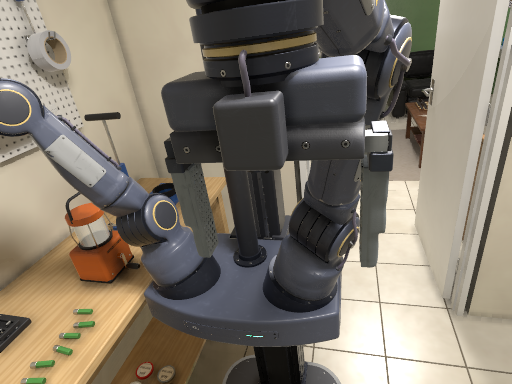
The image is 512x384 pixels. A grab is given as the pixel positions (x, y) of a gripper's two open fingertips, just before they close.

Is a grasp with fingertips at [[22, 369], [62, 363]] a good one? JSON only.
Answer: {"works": true}

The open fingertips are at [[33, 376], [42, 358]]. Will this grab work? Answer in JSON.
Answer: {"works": true}

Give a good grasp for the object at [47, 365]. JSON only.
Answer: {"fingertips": [[38, 373], [46, 359]]}

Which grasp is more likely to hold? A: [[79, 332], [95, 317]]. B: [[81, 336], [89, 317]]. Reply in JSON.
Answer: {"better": "A", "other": "blocked"}

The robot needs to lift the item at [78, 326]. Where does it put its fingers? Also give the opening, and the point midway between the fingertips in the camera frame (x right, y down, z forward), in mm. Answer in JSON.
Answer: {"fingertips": [[67, 328], [98, 326]], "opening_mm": 82, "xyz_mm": [-422, 330, 788]}

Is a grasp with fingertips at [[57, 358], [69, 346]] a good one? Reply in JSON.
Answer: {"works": true}

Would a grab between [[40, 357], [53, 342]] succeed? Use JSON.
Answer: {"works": false, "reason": "misses"}

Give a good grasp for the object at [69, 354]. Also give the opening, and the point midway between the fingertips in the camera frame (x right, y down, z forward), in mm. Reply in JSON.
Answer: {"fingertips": [[56, 358], [68, 344]], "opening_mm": 34, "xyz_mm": [-439, 362, 733]}

